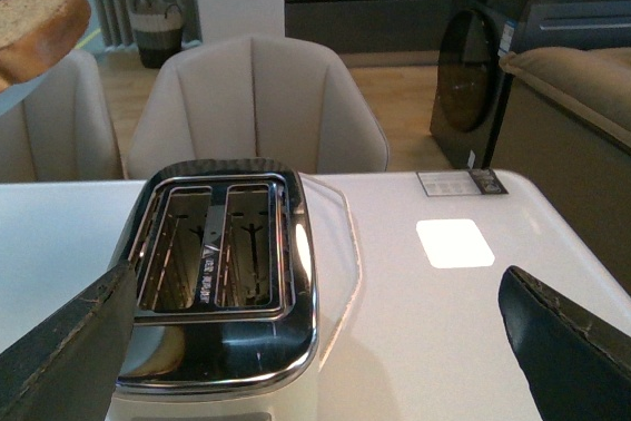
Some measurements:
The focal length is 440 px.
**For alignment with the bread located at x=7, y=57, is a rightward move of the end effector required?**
no

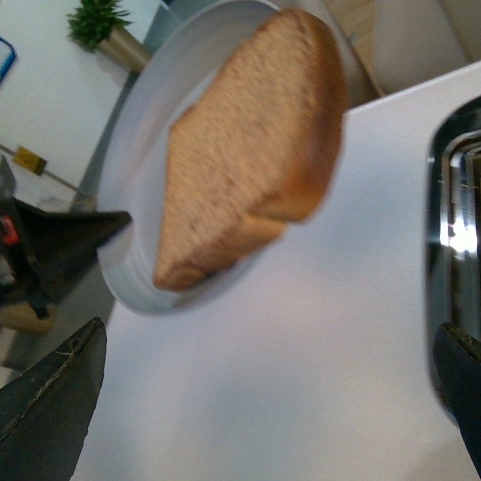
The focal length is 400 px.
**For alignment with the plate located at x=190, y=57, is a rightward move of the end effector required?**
no

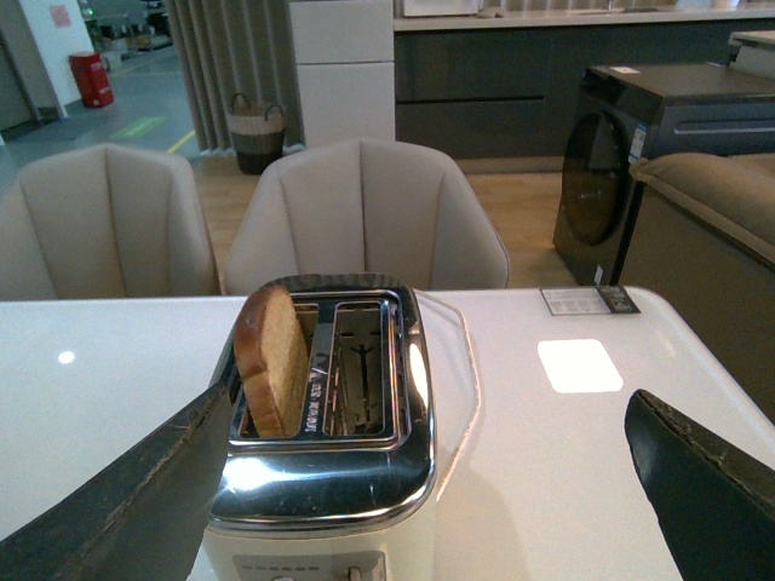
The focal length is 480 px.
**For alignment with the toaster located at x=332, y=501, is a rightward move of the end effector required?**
no

